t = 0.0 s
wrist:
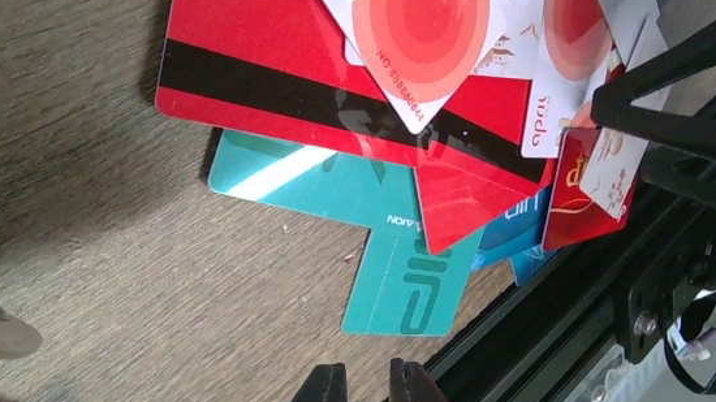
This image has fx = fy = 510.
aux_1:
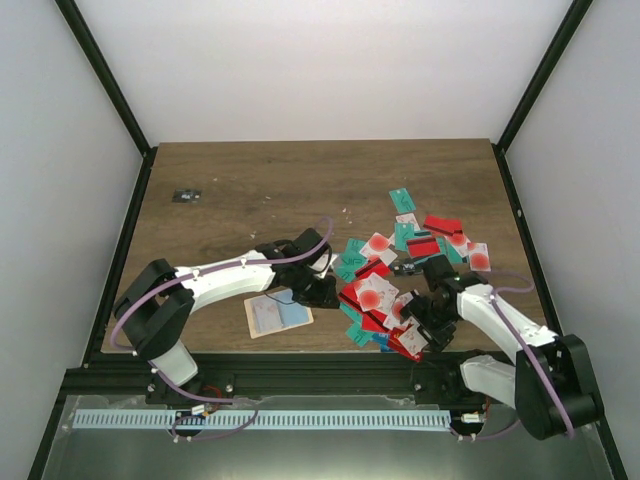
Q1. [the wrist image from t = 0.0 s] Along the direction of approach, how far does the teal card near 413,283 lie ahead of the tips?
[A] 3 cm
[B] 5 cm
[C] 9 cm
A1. [C] 9 cm

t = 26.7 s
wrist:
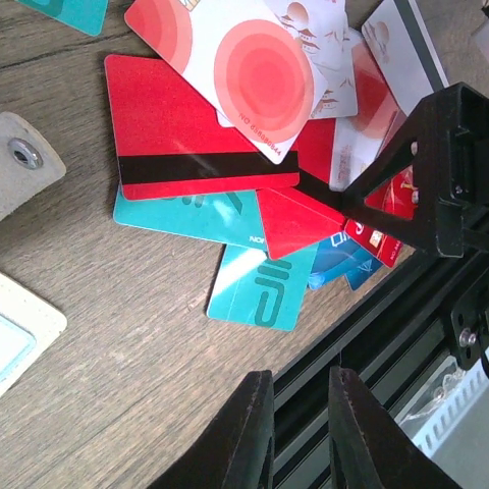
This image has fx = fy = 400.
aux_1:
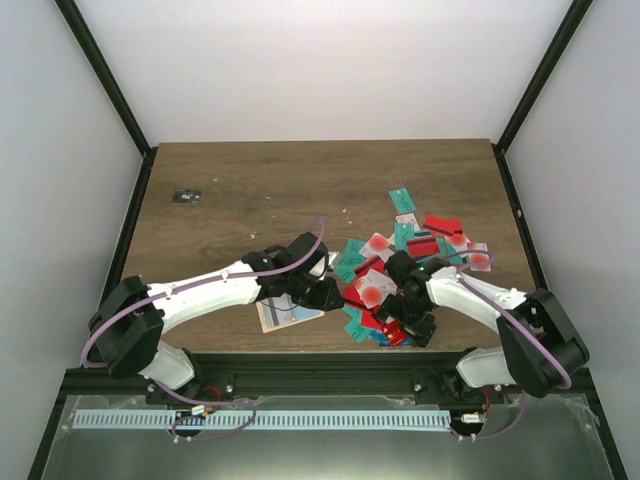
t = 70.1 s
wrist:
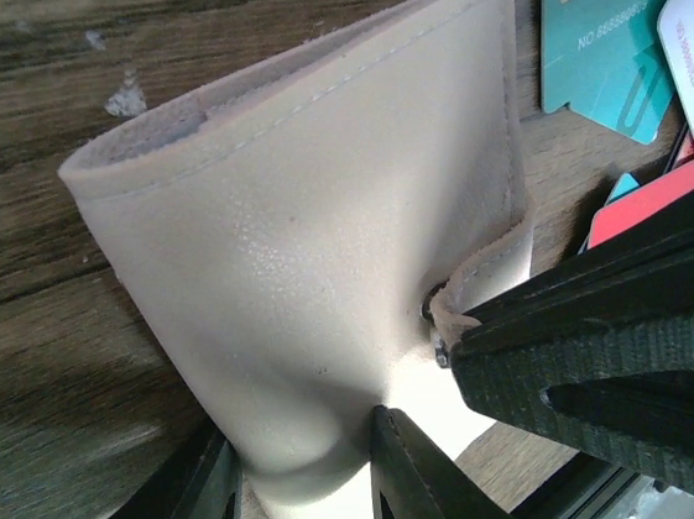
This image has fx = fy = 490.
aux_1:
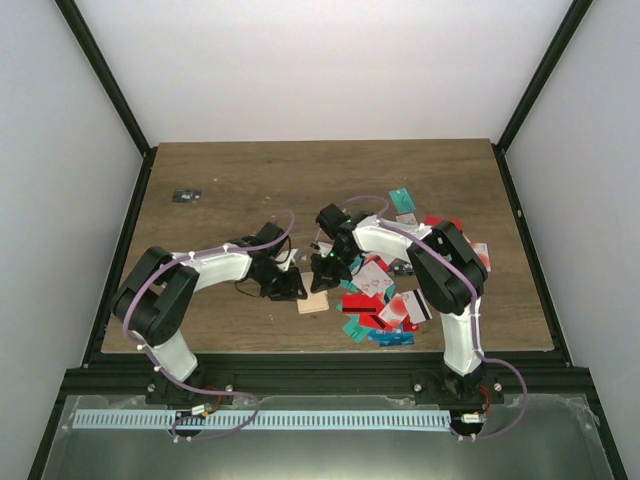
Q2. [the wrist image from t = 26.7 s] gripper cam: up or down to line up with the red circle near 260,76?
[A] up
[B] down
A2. [A] up

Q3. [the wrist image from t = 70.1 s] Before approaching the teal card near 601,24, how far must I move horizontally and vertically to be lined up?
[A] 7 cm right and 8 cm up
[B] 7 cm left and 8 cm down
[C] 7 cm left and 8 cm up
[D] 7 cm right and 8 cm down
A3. [A] 7 cm right and 8 cm up

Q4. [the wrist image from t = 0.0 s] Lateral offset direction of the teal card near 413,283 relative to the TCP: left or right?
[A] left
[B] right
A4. [B] right

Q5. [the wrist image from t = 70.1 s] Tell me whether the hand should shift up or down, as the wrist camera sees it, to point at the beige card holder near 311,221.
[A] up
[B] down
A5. [A] up

